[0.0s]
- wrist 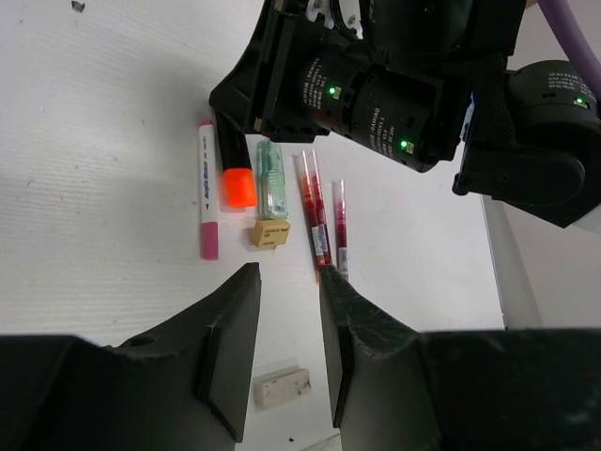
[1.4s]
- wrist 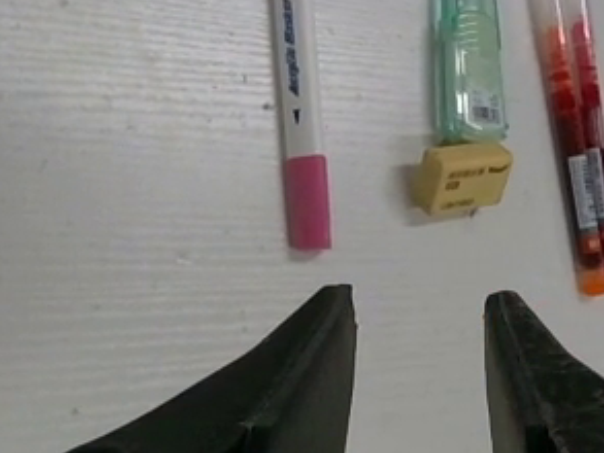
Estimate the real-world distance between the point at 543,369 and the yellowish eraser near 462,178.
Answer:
About 0.183 meters.
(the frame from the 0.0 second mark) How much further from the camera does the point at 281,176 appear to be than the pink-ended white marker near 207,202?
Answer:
About 0.056 meters.
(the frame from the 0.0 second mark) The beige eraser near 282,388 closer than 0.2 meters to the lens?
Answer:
Nope.
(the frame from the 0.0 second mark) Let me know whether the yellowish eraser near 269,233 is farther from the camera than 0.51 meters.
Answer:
Nope.
